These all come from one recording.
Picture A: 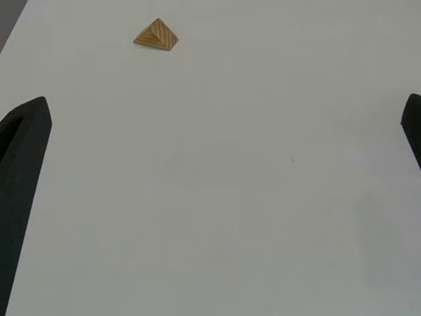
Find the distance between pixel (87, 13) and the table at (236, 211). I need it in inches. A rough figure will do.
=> 13 inches or so.
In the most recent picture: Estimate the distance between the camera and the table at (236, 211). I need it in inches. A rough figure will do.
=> Close to 15 inches.
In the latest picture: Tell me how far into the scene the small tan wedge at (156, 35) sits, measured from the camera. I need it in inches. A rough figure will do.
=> I'd say 21 inches.
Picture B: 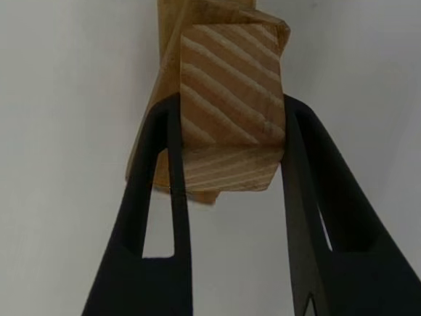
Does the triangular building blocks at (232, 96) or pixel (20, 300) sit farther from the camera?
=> My answer is pixel (20, 300).
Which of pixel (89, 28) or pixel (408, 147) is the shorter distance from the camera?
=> Pixel (89, 28) is closer.
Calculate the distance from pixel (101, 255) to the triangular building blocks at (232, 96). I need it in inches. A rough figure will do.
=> It comes to 5 inches.
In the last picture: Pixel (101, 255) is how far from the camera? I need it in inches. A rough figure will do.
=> Maybe 8 inches.
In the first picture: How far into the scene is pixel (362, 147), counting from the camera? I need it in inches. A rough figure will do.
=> Estimated at 17 inches.
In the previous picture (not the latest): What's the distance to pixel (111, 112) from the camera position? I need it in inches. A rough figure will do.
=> Roughly 18 inches from the viewpoint.
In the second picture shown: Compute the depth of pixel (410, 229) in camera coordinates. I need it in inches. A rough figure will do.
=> Close to 8 inches.
